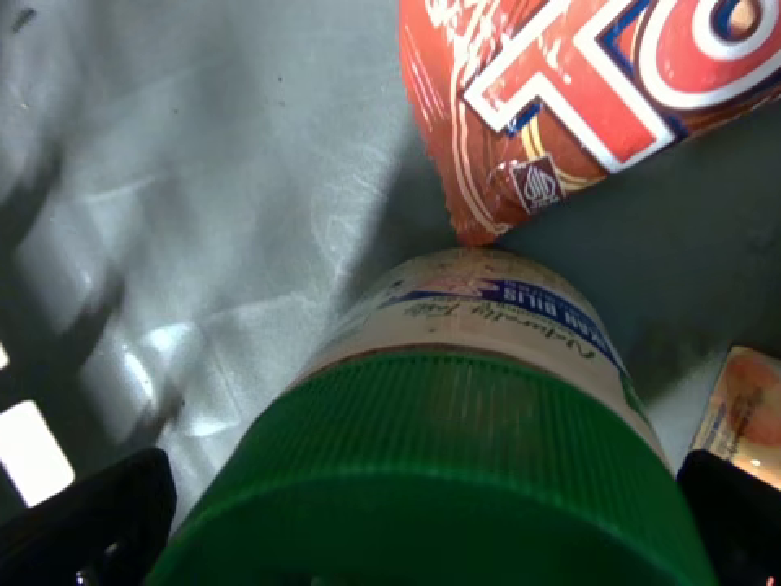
What move in the plane at right angles to the fingers makes the tool tip face the red snack bar wrapper near [562, 87] head-on? Answer in a sentence. -> I'd say 0.026 metres to the right and 0.064 metres up.
In the direction the fingers point, how far is the red snack bar wrapper near [562, 87] ahead of the jaws? Tell me briefly. -> Close to 0.030 metres.
